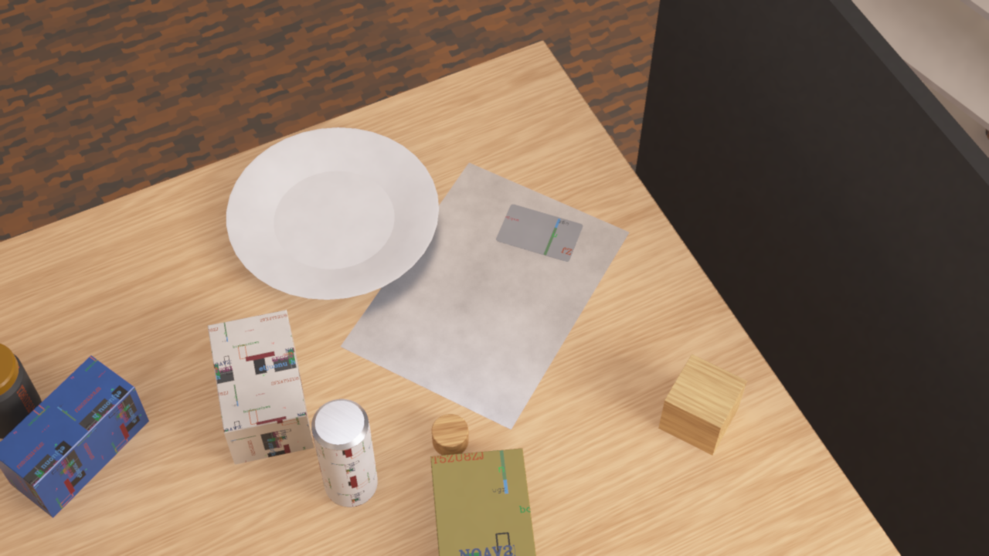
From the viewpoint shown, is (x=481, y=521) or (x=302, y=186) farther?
(x=302, y=186)

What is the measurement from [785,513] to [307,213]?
0.61 metres

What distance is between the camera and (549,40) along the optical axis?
2558 millimetres

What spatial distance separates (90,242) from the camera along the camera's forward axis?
1579 mm

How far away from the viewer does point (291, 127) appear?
244.5 cm

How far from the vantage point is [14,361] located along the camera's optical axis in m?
1.39

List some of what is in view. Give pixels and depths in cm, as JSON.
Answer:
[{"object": "block", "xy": [701, 404], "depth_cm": 140.2}, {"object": "can", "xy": [344, 452], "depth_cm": 130.1}]

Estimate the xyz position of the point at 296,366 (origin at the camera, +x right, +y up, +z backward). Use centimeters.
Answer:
(-19.7, -8.8, -141.2)

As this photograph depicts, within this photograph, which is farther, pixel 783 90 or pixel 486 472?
pixel 783 90

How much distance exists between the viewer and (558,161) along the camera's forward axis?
164.4cm

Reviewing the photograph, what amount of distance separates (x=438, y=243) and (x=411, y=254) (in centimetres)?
4.3

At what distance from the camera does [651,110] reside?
1.97 m

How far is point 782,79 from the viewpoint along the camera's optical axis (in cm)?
160.1

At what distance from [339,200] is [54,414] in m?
0.40

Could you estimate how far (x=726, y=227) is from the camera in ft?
6.20

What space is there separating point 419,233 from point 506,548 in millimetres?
390

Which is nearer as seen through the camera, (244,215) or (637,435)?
(637,435)

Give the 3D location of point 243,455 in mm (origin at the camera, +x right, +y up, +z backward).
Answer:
(-250, -177, -1418)
